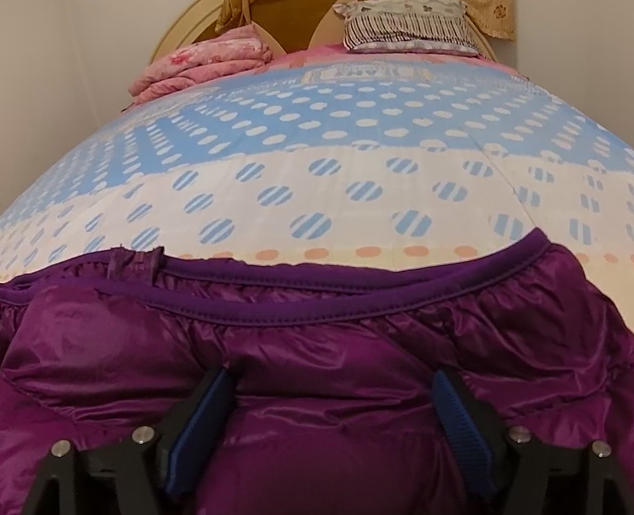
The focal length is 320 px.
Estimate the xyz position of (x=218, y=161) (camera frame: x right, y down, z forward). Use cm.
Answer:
(-10.8, -10.7, 32.6)

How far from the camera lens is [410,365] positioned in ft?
0.327

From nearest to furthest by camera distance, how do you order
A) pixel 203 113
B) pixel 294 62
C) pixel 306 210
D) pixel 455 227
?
pixel 455 227
pixel 306 210
pixel 203 113
pixel 294 62

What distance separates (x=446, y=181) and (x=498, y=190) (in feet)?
0.147

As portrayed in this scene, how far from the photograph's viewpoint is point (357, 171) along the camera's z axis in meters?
0.268

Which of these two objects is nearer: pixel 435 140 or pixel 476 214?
pixel 476 214

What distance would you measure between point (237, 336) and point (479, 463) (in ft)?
0.286

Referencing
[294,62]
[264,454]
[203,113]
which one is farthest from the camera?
[294,62]

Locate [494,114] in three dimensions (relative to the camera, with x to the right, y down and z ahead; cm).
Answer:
(24.7, -21.1, 36.7)

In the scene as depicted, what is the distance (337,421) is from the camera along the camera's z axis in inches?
3.58

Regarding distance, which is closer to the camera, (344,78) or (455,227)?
(455,227)

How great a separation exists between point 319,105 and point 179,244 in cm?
32.5

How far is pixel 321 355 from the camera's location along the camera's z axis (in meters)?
0.100

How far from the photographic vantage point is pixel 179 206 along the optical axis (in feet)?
0.872

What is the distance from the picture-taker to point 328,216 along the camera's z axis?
222 mm

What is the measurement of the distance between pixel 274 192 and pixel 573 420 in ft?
0.821

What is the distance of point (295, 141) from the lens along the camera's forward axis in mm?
335

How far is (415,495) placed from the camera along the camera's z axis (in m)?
0.067

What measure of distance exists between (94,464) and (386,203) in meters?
0.223

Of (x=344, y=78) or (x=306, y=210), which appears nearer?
(x=306, y=210)

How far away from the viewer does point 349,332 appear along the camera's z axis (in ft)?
0.345

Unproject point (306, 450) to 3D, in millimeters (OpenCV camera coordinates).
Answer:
(-4, 56, 80)

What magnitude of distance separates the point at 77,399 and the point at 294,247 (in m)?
0.153
